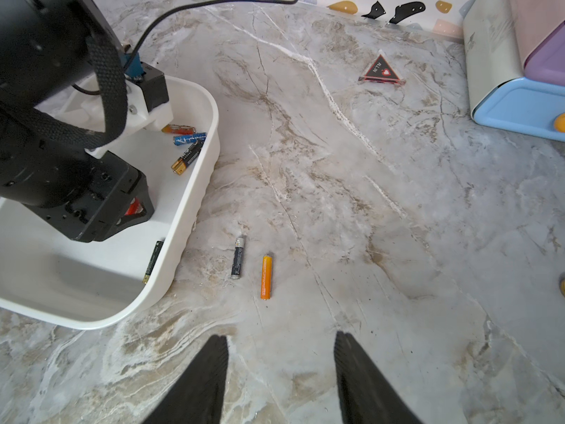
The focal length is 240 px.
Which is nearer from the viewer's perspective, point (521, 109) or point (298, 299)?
point (298, 299)

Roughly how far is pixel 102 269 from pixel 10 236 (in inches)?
3.15

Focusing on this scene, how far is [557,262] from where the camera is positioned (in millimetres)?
282

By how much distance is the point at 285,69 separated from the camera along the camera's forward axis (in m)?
0.367

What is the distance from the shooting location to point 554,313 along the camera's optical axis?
0.264 m

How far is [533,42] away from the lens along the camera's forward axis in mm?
249

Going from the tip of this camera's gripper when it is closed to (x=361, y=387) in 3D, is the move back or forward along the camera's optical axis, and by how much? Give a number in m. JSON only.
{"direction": "back", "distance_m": 0.028}

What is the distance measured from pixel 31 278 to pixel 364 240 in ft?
1.174

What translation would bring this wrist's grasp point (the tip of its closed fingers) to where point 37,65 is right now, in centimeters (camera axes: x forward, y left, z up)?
(2.0, 12.0, 11.7)

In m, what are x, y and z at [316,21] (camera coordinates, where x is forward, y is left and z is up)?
(0.404, -0.059, 0.304)

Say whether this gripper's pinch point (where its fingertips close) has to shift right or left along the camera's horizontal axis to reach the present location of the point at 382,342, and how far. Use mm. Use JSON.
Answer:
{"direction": "right", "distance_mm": 103}

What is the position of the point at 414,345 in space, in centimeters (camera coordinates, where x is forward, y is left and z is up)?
(24.8, -13.8, -13.0)

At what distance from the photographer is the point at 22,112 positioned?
5.18 inches

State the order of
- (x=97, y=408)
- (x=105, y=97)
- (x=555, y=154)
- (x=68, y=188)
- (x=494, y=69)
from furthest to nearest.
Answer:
1. (x=555, y=154)
2. (x=494, y=69)
3. (x=97, y=408)
4. (x=68, y=188)
5. (x=105, y=97)

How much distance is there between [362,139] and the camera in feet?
1.080

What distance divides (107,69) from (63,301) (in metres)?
0.232

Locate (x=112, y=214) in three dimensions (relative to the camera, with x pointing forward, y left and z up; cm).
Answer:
(19.7, 14.1, -0.2)

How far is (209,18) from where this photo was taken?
39.7 centimetres

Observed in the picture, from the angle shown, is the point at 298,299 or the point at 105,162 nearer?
the point at 105,162

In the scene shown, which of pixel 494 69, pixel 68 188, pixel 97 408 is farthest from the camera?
pixel 494 69

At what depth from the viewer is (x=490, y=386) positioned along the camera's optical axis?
0.784ft

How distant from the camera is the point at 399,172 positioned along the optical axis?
12.38 inches

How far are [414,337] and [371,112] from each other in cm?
27.4

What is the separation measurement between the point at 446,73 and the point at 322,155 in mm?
252

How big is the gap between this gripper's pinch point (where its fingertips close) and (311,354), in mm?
172

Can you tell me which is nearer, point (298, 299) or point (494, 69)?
point (298, 299)

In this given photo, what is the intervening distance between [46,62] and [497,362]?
0.421m
